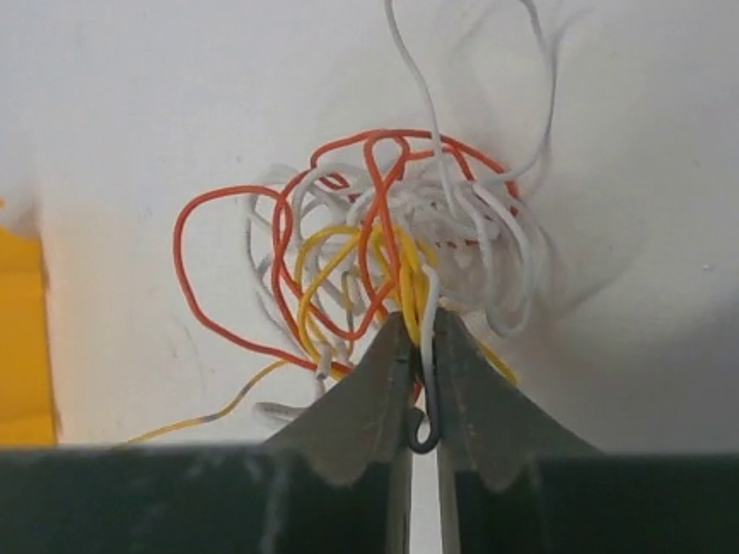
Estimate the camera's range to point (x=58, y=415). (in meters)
0.430 m
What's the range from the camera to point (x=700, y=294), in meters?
0.138 m
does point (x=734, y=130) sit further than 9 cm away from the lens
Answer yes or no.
yes
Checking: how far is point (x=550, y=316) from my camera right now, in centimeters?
16.6 cm
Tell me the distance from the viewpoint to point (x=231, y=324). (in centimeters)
28.0 cm
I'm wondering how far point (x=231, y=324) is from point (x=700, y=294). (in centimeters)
19.1 cm
